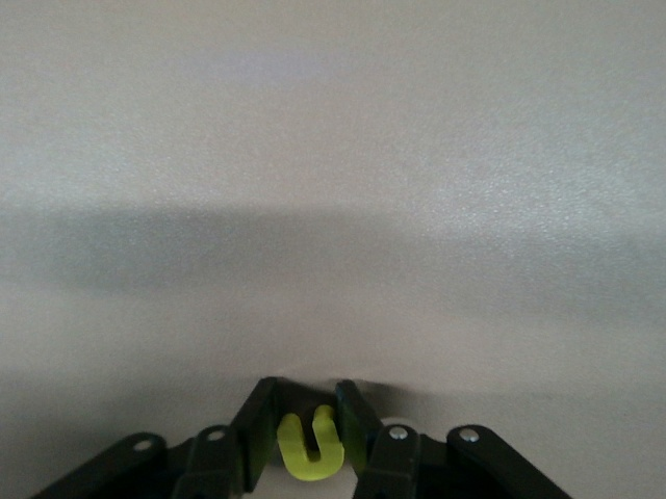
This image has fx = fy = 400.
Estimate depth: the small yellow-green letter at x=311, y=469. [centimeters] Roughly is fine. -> around 15 centimeters
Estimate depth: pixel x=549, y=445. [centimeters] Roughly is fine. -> around 15 centimeters
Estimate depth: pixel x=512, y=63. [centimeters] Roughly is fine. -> around 14 centimeters
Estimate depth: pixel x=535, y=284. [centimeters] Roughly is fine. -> around 15 centimeters
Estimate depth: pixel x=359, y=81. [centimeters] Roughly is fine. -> around 15 centimeters
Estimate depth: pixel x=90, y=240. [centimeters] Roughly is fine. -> around 16 centimeters
